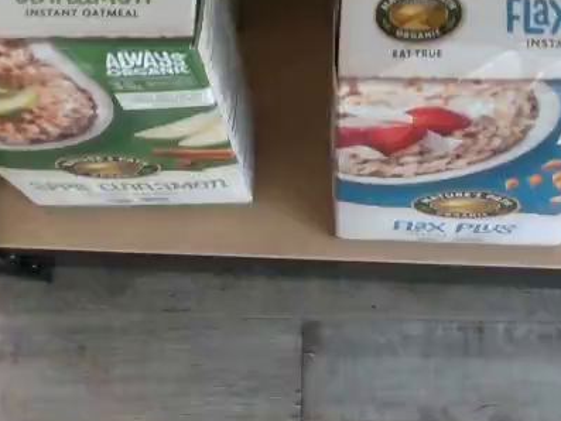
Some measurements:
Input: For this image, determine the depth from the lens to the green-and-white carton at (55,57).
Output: 30.9 cm.
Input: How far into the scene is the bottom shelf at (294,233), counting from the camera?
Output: 49.1 cm.
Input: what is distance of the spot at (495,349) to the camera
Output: 54.4 cm.
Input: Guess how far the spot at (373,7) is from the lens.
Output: 29.8 cm.
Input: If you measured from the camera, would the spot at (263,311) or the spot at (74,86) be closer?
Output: The spot at (74,86).
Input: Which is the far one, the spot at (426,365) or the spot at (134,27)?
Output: The spot at (426,365).
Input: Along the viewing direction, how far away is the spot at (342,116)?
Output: 31.4 cm.
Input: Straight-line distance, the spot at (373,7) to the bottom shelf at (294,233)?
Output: 21.1 cm.
